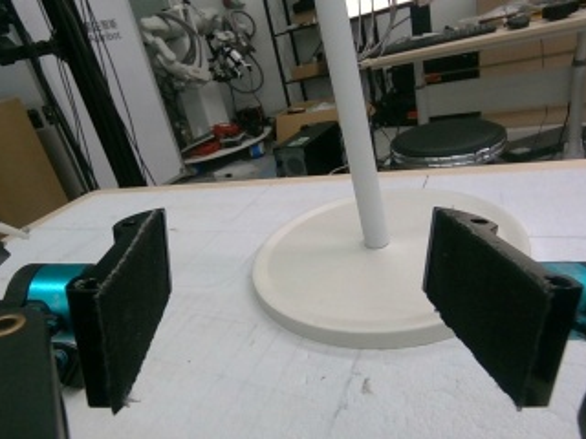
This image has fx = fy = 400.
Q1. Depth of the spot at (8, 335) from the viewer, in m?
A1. 0.056 m.

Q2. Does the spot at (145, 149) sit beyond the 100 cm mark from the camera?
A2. Yep.

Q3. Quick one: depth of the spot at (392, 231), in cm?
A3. 33.8 cm.

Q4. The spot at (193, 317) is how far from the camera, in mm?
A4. 310 mm.

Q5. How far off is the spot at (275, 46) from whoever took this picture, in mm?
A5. 3114 mm.

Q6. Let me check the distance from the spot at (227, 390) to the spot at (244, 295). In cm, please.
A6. 9.6 cm.

